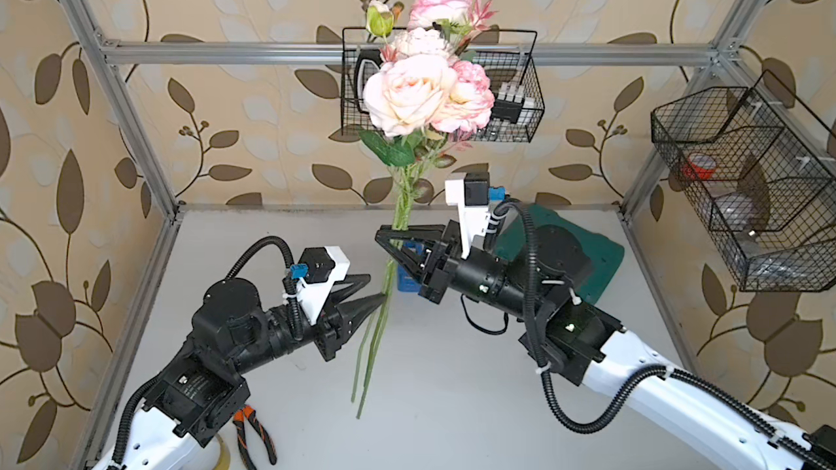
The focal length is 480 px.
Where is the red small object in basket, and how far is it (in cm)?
(689, 168), 82.8 cm
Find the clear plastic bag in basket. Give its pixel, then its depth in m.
(736, 212), 0.811 m
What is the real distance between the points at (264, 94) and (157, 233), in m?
0.479
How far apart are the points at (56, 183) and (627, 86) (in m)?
1.119
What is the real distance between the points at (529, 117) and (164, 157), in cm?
83.2
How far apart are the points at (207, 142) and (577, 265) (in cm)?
90.8
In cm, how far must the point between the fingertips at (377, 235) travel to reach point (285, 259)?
12.2
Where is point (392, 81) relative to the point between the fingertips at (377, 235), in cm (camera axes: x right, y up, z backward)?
1.1, 13.2, 15.2
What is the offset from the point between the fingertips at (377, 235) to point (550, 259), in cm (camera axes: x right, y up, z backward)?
16.9, -2.9, 11.0
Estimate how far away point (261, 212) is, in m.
1.228
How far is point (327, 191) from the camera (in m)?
1.225
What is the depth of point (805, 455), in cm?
40.2
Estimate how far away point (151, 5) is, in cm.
88.6
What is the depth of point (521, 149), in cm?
113.4
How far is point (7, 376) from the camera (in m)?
0.727
